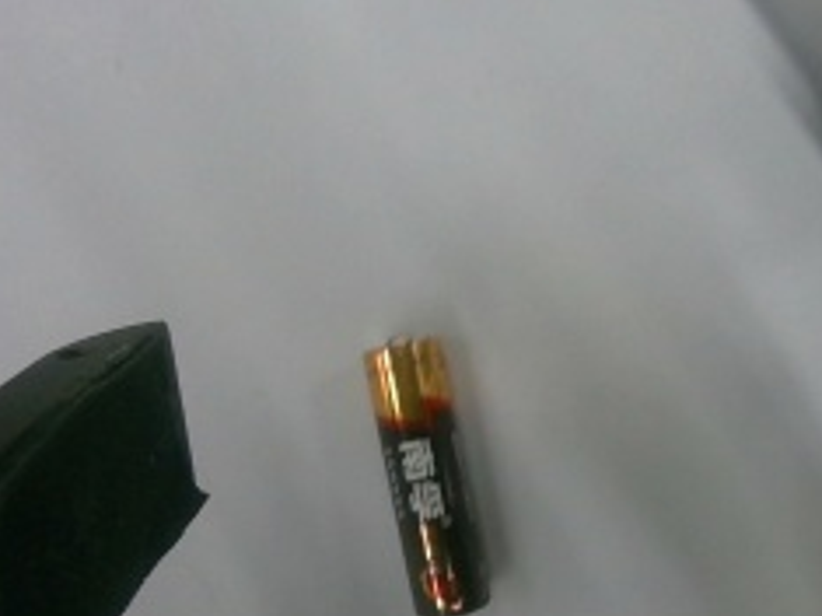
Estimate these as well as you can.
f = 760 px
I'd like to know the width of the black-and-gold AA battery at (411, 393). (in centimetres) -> About 1.3 cm across.
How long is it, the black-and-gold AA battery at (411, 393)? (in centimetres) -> Somewhere around 5.0 cm.
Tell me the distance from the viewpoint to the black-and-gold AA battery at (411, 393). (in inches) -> Around 5.2 in.
